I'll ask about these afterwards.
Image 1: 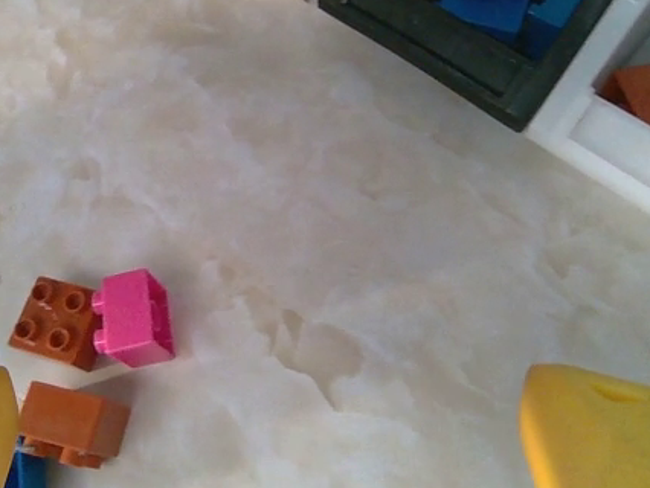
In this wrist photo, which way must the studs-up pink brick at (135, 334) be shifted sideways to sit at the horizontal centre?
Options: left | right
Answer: right
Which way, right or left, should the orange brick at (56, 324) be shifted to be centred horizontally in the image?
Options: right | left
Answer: right
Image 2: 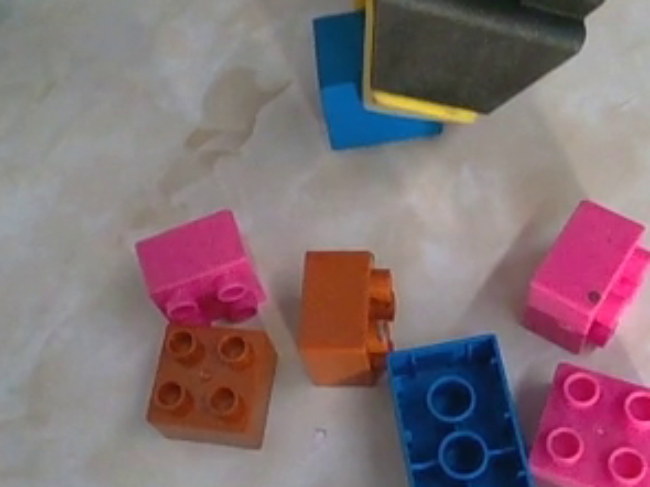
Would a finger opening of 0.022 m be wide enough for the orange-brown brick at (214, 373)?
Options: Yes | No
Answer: No
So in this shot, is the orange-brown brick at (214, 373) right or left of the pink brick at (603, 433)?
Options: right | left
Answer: left
